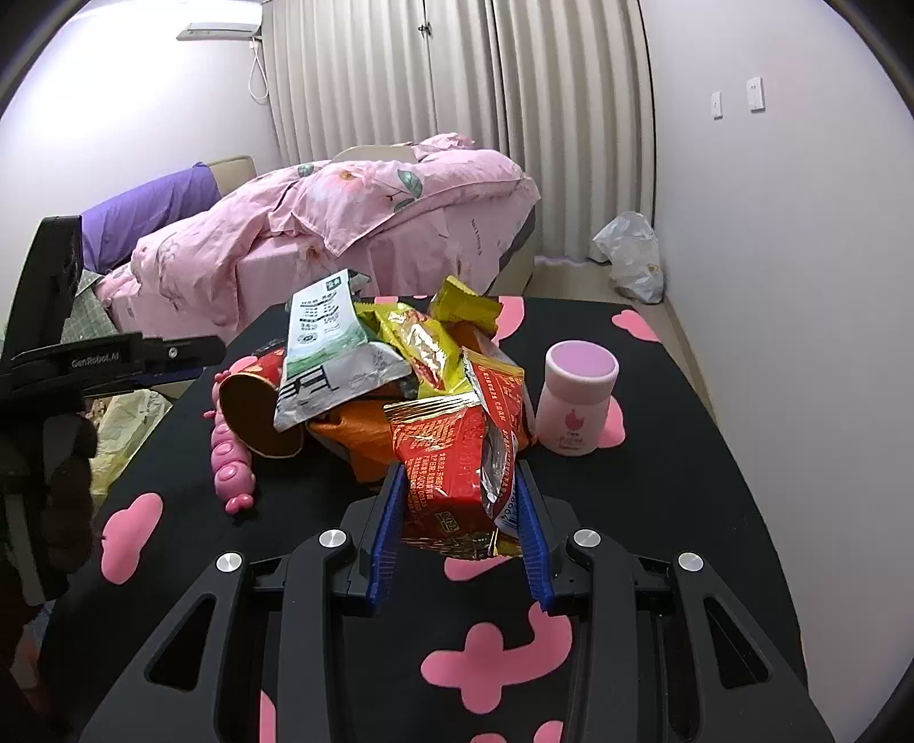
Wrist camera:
Lowering the maximum range of a depth filter until one of the pink-capped bottle at <577, 400> or the red snack wrapper at <452, 469> is dropped, which goes first?
=> the pink-capped bottle
If a sonar at the camera pinged, whose echo would come back last, the red snack wrapper at <452, 469> or the pink-capped bottle at <577, 400>?
=> the pink-capped bottle
